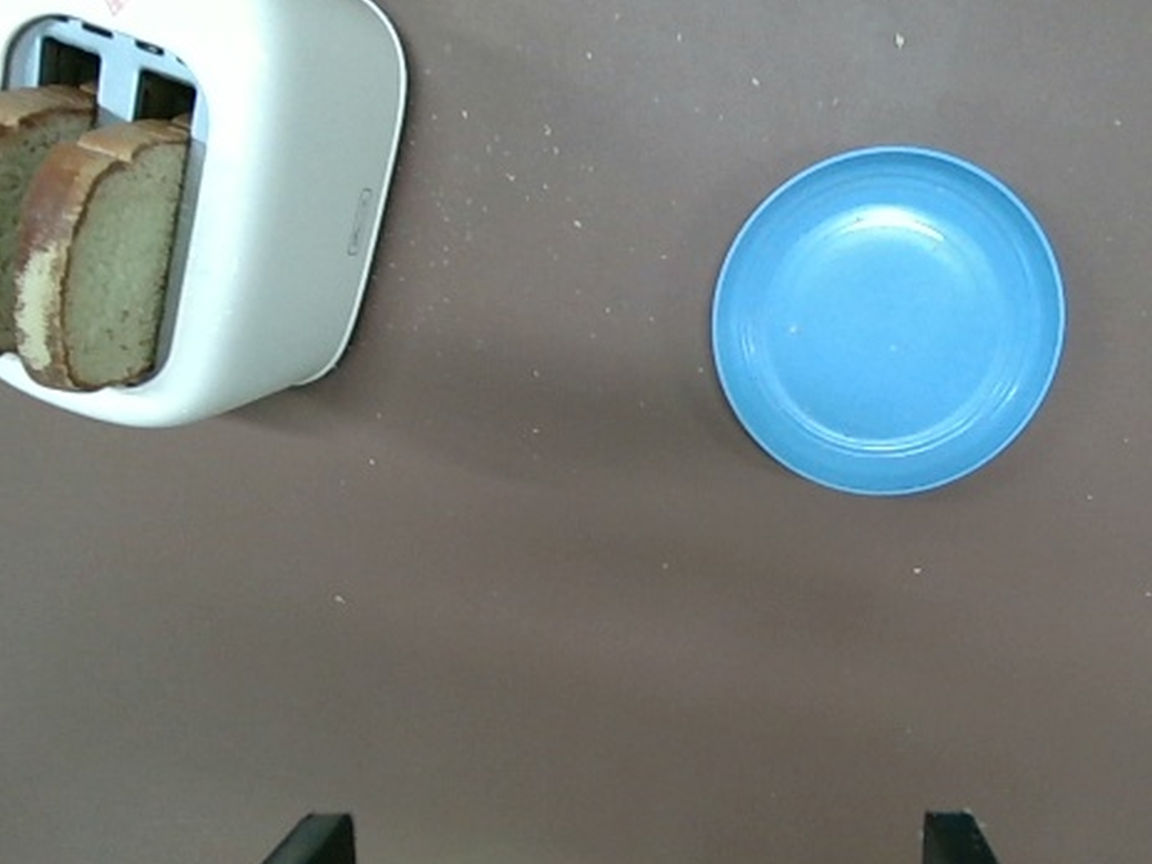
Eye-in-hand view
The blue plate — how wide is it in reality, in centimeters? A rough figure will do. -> 20 centimeters.
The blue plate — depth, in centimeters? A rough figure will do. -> 56 centimeters.
